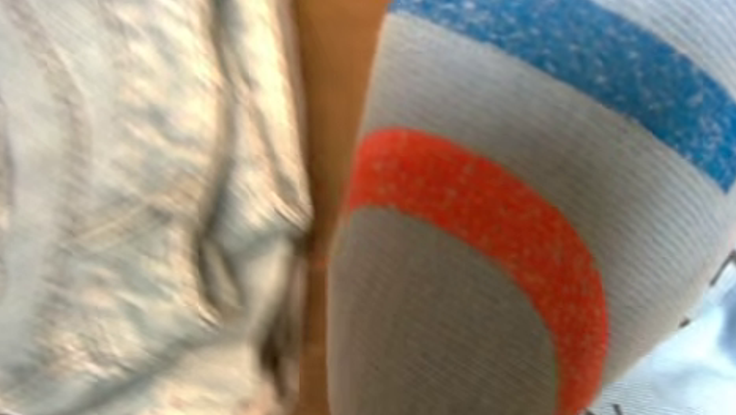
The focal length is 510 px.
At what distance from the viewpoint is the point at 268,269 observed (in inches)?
6.60

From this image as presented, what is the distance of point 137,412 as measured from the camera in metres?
0.170

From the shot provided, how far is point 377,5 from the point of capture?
246 mm

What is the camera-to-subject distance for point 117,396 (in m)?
0.169

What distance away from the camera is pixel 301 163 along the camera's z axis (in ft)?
0.596

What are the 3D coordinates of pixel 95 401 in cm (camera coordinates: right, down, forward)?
(-9.0, 6.4, 17.1)

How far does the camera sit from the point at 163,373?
163mm

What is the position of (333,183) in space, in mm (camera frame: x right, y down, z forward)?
(-15, -10, 227)

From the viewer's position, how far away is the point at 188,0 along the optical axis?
0.178 metres

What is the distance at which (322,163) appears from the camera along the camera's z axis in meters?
0.229

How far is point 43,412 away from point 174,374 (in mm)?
52

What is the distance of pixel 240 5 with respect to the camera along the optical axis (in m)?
0.193

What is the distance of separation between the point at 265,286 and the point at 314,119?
9.5 cm

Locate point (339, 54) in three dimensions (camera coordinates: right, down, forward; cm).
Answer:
(-1.3, -7.0, 24.3)

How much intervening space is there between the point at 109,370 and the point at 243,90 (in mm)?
101
